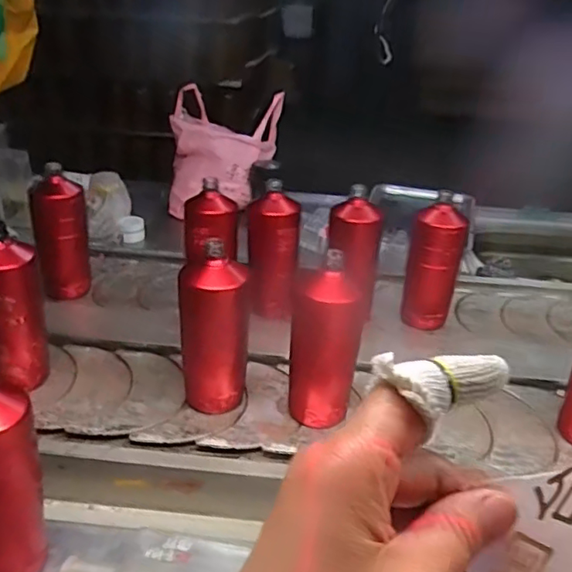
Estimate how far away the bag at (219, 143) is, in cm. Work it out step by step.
Edge pixels: (183, 86), (183, 219)
Physical size: about 29.9 cm
Apparent size = 219 - 86 = 133 px
Focal length: about 580 px
Distance from the camera = focal length * physical size / apparent size = 580 * 29.9 / 133 = 130.4 cm
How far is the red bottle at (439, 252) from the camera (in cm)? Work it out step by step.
Edge pixels: (447, 190), (423, 330)
Physical size: about 21.3 cm
Apparent size = sqrt((447 - 423)^2 + (330 - 190)^2) = 142 px
Distance from the camera = focal length * physical size / apparent size = 580 * 21.3 / 142 = 87.0 cm
